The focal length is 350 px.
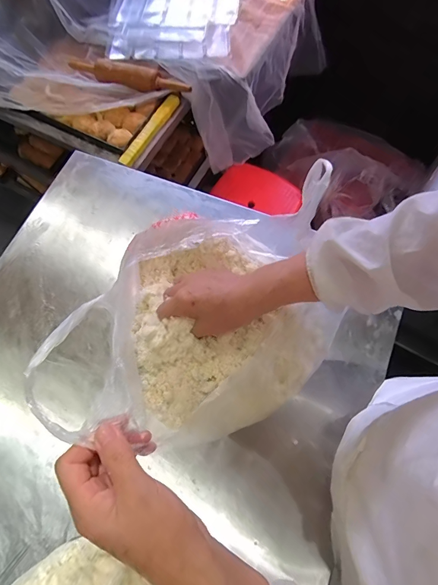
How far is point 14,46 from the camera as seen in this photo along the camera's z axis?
35.62 inches

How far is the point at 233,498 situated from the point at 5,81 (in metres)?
1.063

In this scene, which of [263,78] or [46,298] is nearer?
[46,298]

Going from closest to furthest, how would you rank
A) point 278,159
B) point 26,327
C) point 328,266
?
point 328,266 < point 26,327 < point 278,159

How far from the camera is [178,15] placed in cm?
88.1

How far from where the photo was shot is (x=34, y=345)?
67.0 centimetres

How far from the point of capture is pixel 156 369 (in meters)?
0.434

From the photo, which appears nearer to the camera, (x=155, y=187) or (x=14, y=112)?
(x=155, y=187)

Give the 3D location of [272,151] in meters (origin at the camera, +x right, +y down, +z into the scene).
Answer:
(0.205, -0.535, 1.330)

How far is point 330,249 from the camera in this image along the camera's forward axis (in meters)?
0.323

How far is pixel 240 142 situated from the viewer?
1005 millimetres

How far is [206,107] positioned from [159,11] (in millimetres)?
255

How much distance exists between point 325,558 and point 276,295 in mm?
440

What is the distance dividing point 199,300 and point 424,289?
0.219m

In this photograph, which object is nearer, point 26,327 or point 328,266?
point 328,266

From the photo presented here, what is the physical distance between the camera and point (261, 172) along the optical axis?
1.128 metres

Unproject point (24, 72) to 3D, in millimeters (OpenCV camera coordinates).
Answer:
(-488, -550, 875)

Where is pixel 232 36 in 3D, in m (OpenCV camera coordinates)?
(0.035, -0.644, 0.880)

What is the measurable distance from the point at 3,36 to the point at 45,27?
11.3cm

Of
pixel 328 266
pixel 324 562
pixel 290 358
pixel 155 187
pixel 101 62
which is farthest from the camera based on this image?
pixel 101 62

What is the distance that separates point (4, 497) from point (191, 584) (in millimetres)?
492

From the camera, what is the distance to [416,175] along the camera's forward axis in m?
1.152

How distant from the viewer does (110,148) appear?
85.8 centimetres
